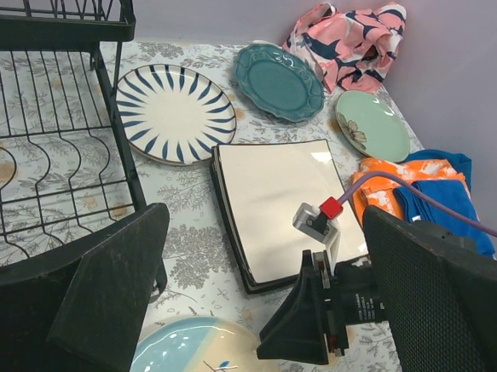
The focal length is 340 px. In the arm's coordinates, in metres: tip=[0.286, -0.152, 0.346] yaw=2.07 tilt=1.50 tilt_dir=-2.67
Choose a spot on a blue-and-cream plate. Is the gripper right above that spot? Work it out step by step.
Blue-and-cream plate: at (196, 344)
Where the gripper would land: (150, 331)
Offset right in the picture ≈ 0.052 m
Offset up in the picture ≈ -0.013 m
Picture right, in the arm's axes = (cos(yaw), sin(yaw)) = (cos(2.07), sin(2.07)) = (-0.479, 0.878)
Picture up, in the arm's axes = (-sin(yaw), cos(yaw)) = (-0.878, -0.479)
Move = offset right × picture right + offset up × picture up = 0.052 × (-0.479, 0.878) + (-0.013) × (-0.878, -0.479) = (-0.013, 0.052) m
New position = tip + move = (0.286, -0.152) + (-0.013, 0.052) = (0.273, -0.100) m
Distance to move = √((-0.013)² + 0.052²) = 0.054 m
Lined up (within 0.02 m)? 0.054 ≥ 0.02, so no
